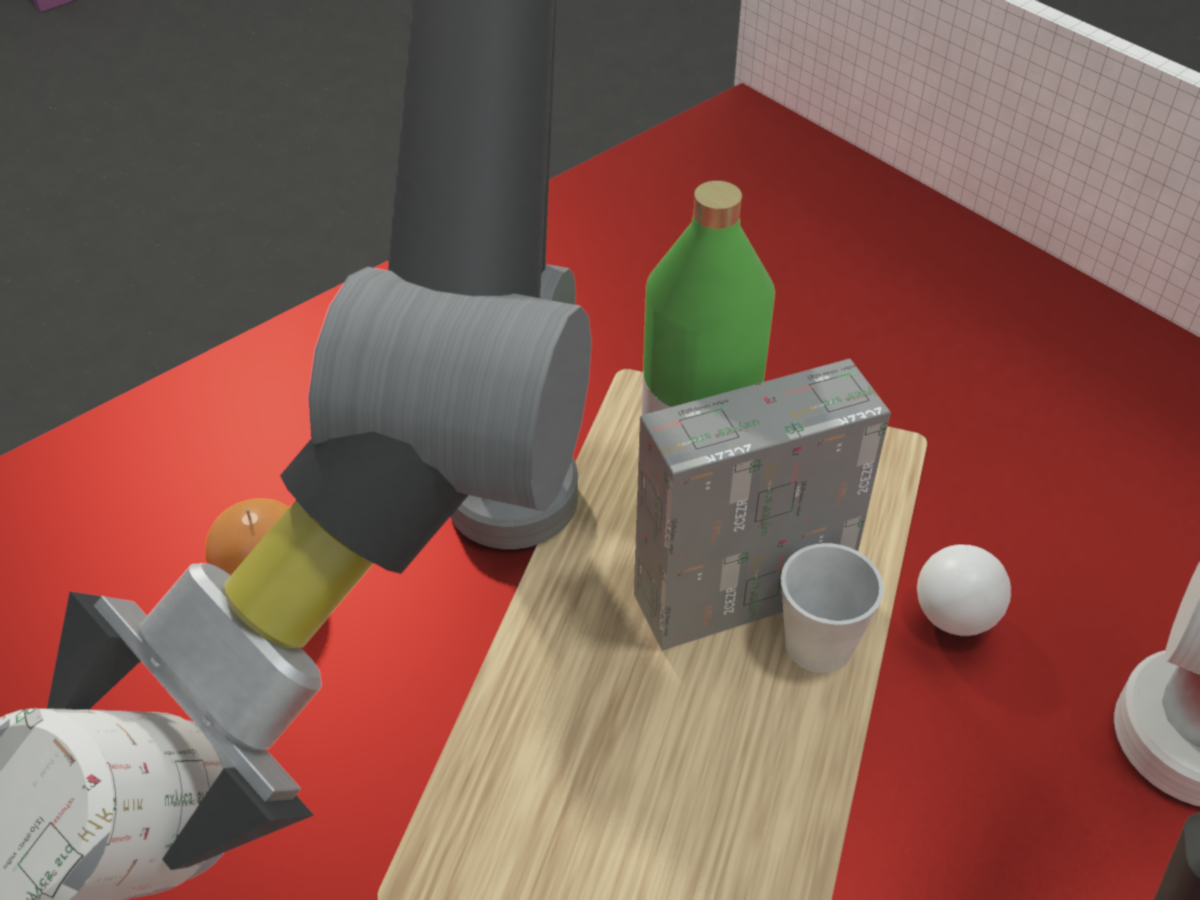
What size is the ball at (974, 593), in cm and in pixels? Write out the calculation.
Physical size ≈ 6.4 cm
Endpoints: (920, 575), (1007, 604)
Size in the image = sqrt((1007 - 920)^2 + (604 - 575)^2) = 92 px
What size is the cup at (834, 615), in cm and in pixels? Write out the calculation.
Physical size ≈ 9.1 cm
Endpoints: (829, 544), (838, 669)
Size in the image = sqrt((838 - 829)^2 + (669 - 544)^2) = 125 px
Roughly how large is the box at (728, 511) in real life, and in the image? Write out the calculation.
Physical size ≈ 17.4 cm
Endpoints: (636, 537), (876, 471)
Size in the image = sqrt((876 - 636)^2 + (537 - 471)^2) = 249 px
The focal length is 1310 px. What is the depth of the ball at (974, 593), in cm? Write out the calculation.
Distance = focal length * physical size / size in the image = 1310 * 6.4 / 92 = 91.1 cm
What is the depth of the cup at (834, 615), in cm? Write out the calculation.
Distance = focal length * physical size / size in the image = 1310 * 9.1 / 125 = 95.4 cm
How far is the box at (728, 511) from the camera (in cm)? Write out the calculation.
Distance = focal length * physical size / size in the image = 1310 * 17.4 / 249 = 91.5 cm
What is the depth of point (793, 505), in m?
0.90
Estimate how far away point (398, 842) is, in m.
0.87
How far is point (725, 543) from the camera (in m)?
0.90
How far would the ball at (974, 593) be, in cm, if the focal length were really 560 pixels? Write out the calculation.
Distance = focal length * physical size / size in the image = 560 * 6.4 / 92 = 39.0 cm
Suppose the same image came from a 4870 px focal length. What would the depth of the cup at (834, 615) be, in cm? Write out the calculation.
Distance = focal length * physical size / size in the image = 4870 * 9.1 / 125 = 354.5 cm
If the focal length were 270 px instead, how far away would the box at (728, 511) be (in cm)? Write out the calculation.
Distance = focal length * physical size / size in the image = 270 * 17.4 / 249 = 18.9 cm
